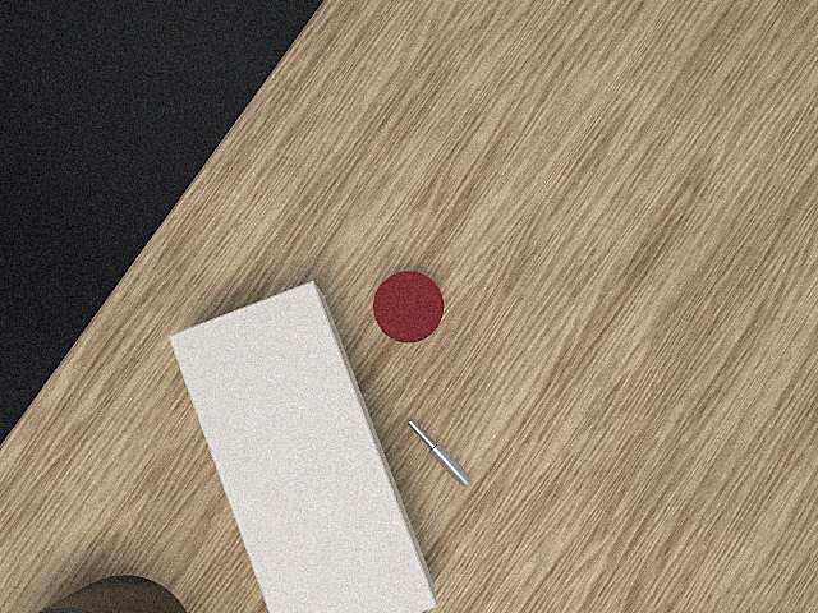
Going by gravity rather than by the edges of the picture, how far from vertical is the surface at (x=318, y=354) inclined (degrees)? About 90°
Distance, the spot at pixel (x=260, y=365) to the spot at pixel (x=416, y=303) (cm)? About 9 centimetres
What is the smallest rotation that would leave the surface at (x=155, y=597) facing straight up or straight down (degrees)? About 90°
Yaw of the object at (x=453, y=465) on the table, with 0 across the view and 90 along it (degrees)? About 47°
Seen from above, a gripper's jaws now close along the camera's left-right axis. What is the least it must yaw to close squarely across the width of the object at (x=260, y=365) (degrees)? About 22°
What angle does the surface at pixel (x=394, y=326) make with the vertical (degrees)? About 89°
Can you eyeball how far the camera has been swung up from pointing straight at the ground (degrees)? About 6°
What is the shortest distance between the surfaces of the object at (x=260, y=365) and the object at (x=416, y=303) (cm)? About 2 centimetres
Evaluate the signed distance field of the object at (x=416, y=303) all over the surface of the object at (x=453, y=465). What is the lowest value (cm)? About 4 centimetres
